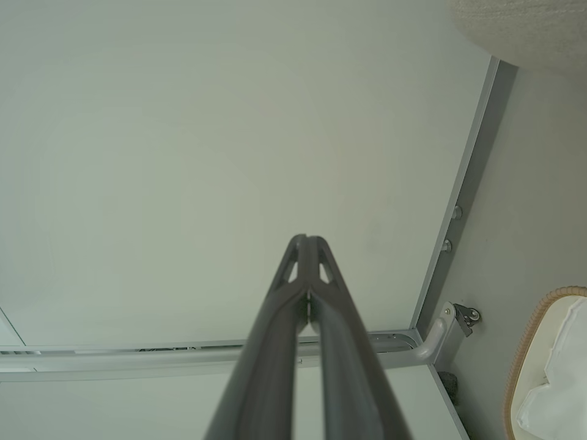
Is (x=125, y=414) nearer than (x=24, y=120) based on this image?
No

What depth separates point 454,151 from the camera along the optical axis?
0.649 m

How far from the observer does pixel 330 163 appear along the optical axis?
0.647m

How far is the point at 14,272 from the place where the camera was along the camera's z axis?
71.1 centimetres

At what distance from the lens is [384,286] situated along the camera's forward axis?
837 millimetres

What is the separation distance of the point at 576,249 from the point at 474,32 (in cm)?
42.7

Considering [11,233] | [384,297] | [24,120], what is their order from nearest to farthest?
[24,120] < [11,233] < [384,297]

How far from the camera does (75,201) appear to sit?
63.7 centimetres

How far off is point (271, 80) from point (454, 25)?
13.75 inches

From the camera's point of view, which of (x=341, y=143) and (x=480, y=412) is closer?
(x=341, y=143)

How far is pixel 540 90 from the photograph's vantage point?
53.0 cm

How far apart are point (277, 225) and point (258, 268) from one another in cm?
13.8

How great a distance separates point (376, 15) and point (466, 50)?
0.618 ft

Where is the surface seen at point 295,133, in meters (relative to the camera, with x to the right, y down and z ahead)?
(0.004, -0.177, 0.610)

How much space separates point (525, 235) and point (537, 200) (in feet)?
0.245

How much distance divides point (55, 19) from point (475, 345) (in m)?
1.104

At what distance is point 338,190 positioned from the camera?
0.680m

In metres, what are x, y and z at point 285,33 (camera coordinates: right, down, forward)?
(-0.014, -0.330, 0.523)

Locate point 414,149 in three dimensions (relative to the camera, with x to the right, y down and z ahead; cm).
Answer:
(26.3, -15.3, 64.3)

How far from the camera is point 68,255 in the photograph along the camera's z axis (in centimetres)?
70.2

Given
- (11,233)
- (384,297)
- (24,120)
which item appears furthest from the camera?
(384,297)

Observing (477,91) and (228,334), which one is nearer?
(477,91)

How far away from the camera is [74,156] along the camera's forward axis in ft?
1.932
